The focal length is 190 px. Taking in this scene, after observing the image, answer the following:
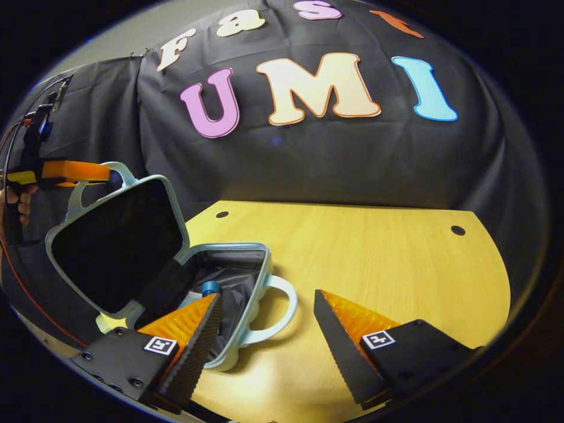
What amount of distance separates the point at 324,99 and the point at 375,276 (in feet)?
1.93

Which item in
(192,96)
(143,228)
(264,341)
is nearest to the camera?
(264,341)

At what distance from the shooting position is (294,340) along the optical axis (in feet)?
0.82

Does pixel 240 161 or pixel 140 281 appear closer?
pixel 140 281

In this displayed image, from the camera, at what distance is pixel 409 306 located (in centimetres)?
26.0

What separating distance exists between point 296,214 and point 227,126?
46.8 cm

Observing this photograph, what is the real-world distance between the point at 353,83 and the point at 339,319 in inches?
26.75

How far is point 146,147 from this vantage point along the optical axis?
33.58 inches

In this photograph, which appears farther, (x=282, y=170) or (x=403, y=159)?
(x=282, y=170)

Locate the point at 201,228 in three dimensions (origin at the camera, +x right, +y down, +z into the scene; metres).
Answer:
(-0.312, 0.073, 0.684)

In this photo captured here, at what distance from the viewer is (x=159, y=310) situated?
0.28 meters

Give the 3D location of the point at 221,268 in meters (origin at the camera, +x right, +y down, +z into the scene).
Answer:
(-0.151, 0.164, 0.437)

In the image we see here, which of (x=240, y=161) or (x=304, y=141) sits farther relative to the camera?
(x=240, y=161)

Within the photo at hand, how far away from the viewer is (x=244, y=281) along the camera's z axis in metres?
0.39

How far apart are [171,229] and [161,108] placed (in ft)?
2.66

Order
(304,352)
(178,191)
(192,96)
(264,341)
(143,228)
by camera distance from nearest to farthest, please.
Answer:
(304,352), (264,341), (143,228), (192,96), (178,191)

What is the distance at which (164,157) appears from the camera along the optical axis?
33.47 inches

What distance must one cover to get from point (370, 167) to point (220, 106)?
61.1cm

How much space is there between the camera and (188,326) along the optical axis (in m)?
0.08

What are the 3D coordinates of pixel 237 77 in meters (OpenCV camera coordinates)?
(-0.151, -0.574, 0.528)

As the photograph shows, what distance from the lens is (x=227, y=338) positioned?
25.8 cm

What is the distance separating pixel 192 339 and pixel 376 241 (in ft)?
1.66

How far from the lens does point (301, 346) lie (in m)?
0.24
